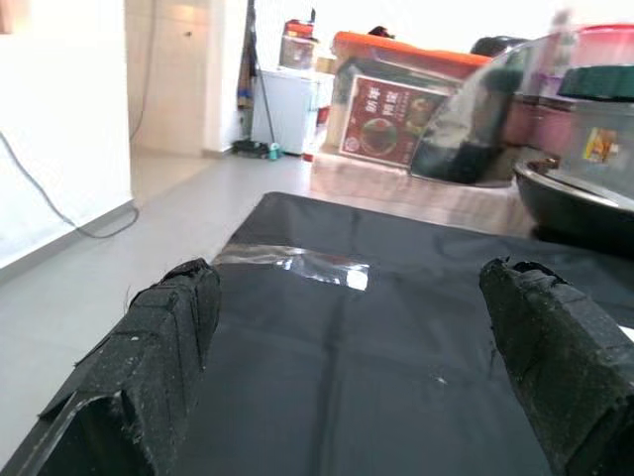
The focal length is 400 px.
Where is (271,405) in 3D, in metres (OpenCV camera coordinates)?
(-0.027, 0.098, 0.236)

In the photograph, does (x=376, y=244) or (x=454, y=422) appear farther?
(x=376, y=244)

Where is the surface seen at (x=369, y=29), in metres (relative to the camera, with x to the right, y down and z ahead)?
(0.109, -0.439, 0.861)

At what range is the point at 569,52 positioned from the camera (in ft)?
2.971

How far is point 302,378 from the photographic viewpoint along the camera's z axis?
0.259 meters

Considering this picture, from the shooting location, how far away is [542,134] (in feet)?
2.816

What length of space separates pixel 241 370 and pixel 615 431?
22.3cm

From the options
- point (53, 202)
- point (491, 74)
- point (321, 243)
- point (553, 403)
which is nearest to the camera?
point (553, 403)

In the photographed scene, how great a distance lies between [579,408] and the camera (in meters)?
0.068

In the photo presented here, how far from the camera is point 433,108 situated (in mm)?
837

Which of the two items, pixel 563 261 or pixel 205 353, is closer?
pixel 205 353

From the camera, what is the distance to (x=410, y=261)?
444 mm

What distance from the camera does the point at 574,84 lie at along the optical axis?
2.057ft

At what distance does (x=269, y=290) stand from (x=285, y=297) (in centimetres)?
1.6

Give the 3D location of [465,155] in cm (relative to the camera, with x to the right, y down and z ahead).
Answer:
(30.9, -17.0, 85.5)

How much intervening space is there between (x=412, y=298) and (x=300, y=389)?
0.519 feet

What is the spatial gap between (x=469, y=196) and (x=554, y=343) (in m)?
0.848

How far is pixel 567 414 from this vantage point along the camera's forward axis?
0.071m

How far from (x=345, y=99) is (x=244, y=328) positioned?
27.52 inches

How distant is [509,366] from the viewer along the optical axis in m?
0.091

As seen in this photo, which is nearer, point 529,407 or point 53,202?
point 529,407

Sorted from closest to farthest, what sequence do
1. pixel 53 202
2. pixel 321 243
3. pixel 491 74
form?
pixel 321 243 < pixel 491 74 < pixel 53 202

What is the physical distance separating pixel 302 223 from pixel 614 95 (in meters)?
0.477
